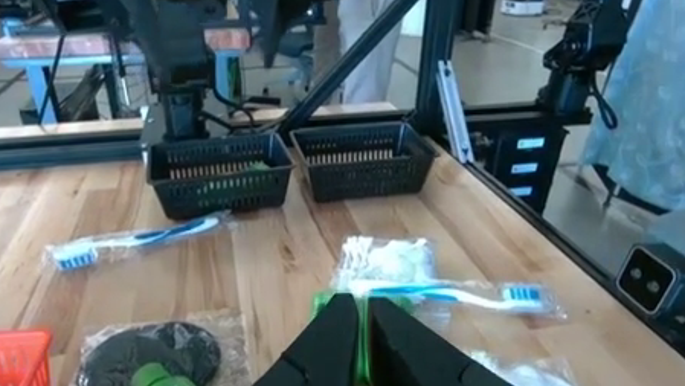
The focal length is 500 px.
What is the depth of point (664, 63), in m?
1.891
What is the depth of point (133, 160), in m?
0.676
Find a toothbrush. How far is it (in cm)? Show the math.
Position in the image: (77, 254)
Endpoints: (55, 261), (221, 213)
Span in pixels = √((221 - 55)² + (261 - 213)²) = 173 px
Real span ≈ 16.8 cm
Distance = focal length · real span / span in pixels = 500 · 16.8 / 173 = 48.6 cm
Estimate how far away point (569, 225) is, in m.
2.133
